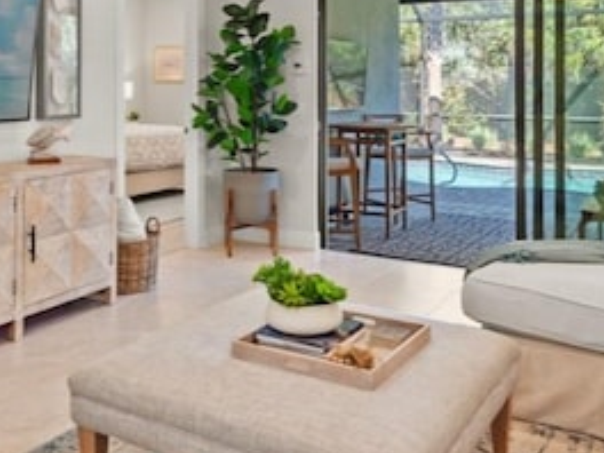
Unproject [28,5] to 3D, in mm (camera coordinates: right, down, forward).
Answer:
(-1537, -1234, 3824)

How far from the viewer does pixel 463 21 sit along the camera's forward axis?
27.7 feet

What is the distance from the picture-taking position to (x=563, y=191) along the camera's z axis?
4.84 meters

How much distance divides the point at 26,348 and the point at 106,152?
150 cm

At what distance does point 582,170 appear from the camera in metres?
4.78

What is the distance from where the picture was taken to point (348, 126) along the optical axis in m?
6.16

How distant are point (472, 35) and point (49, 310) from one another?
20.5ft

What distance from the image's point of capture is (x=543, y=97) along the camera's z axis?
4.75 meters

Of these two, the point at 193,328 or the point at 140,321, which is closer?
the point at 193,328

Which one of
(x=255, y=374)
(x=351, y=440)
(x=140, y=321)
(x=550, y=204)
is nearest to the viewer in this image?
(x=351, y=440)

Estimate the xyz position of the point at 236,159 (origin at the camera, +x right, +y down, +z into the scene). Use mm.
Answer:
(-512, -537, 5578)

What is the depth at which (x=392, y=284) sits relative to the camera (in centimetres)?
475

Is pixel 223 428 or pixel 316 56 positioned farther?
pixel 316 56

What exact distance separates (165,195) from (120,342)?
419cm

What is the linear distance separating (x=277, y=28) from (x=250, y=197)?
4.36ft

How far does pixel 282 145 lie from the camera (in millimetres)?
5645

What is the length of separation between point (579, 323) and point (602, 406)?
0.94ft

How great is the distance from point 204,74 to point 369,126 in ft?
4.95

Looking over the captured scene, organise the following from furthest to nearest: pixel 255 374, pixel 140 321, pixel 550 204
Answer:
pixel 550 204 → pixel 140 321 → pixel 255 374

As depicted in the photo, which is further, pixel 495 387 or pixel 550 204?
pixel 550 204

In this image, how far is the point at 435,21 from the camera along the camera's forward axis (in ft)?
28.0

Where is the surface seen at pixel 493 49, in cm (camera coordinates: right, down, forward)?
(221, -208, 839)

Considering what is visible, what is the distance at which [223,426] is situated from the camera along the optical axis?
1.89m
